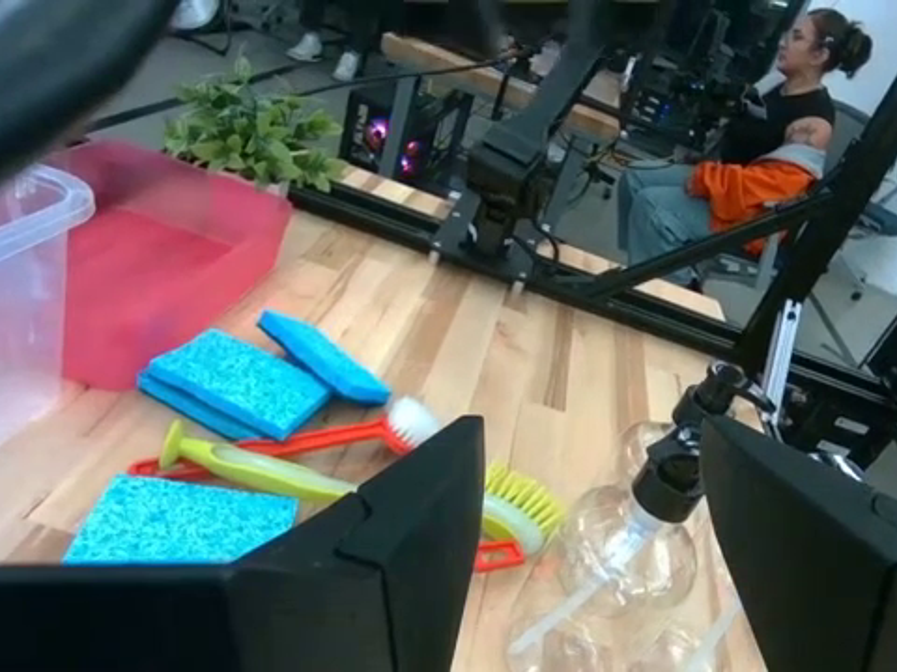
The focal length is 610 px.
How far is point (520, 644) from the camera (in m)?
0.368
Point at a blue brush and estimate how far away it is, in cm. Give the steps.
Position in the image: (311, 348)
Opposite edges: (264, 312), (379, 404)
Size in pixels = sqrt((379 - 264)^2 + (404 - 312)^2) = 147 px
Physical size ≈ 11.8 cm
Depth = focal length * physical size / size in pixels = 610 * 11.8 / 147 = 49.0 cm
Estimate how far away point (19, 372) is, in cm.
35.1
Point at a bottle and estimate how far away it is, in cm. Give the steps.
Position in the image: (610, 581)
Opposite edges: (563, 524), (683, 599)
Size in pixels = sqrt((683 - 563)^2 + (599 - 524)^2) = 142 px
Physical size ≈ 7.1 cm
Depth = focal length * physical size / size in pixels = 610 * 7.1 / 142 = 30.5 cm
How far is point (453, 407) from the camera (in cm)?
53.6
